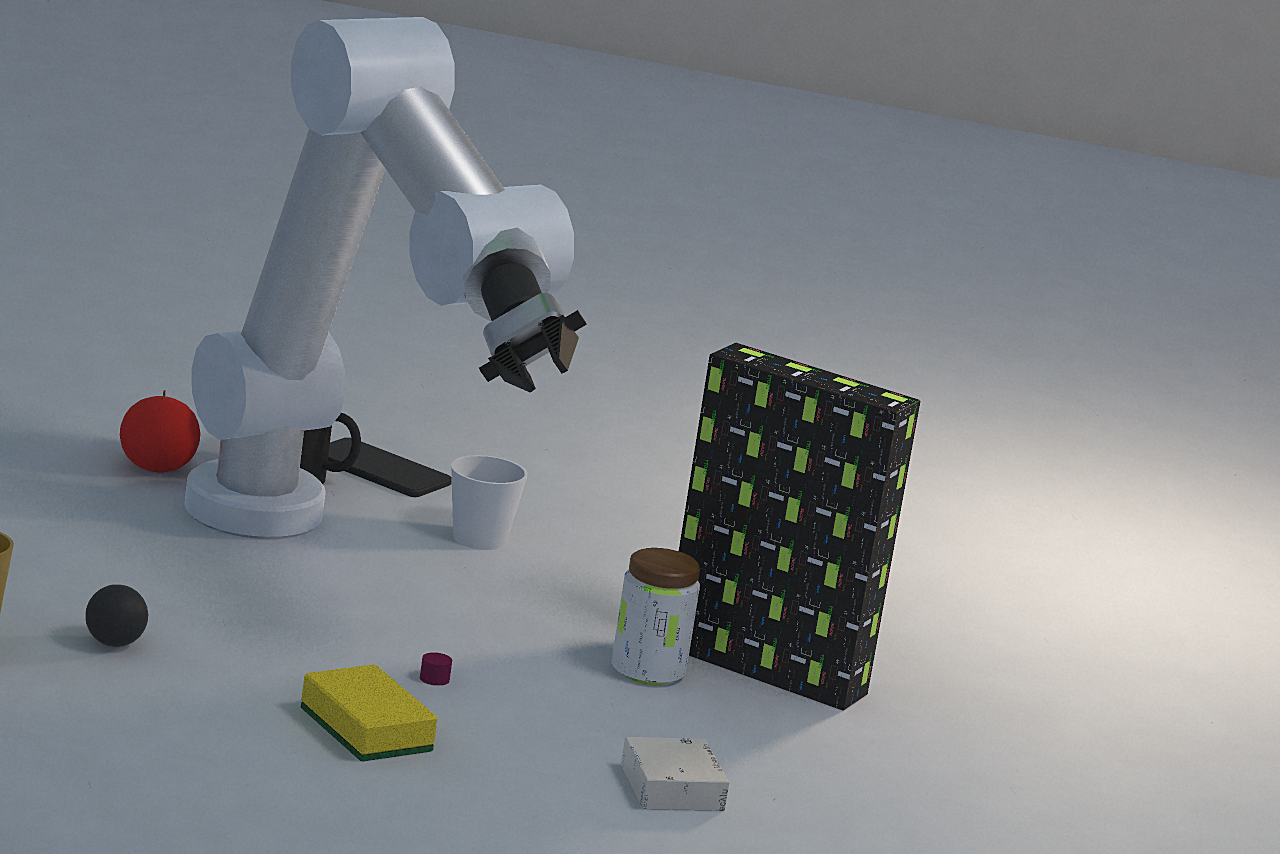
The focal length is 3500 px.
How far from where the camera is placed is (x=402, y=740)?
3049 mm

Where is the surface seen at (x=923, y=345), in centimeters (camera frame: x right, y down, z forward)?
(35.4, -10.2, 437.3)

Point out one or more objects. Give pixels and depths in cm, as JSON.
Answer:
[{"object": "box", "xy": [794, 521], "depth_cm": 326.0}, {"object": "phone", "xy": [389, 469], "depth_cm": 368.1}]

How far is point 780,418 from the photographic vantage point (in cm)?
324.2

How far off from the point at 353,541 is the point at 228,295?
29.45 inches

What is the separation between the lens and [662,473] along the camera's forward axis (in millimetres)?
3811

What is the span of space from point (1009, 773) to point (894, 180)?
2007 millimetres

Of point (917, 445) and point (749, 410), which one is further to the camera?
point (917, 445)

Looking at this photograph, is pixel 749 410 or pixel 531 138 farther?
pixel 531 138

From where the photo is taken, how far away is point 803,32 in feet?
18.033

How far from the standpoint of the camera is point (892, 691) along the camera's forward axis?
3.342 meters

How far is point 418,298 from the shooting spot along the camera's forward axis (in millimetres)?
4261

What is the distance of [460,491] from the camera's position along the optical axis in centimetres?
351.1

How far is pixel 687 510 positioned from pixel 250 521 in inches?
17.93

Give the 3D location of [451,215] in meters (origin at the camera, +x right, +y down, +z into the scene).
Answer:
(-0.174, -0.195, 3.223)

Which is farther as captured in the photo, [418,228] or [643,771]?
[418,228]

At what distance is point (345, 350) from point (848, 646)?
99.0 centimetres

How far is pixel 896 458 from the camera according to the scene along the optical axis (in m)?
3.213
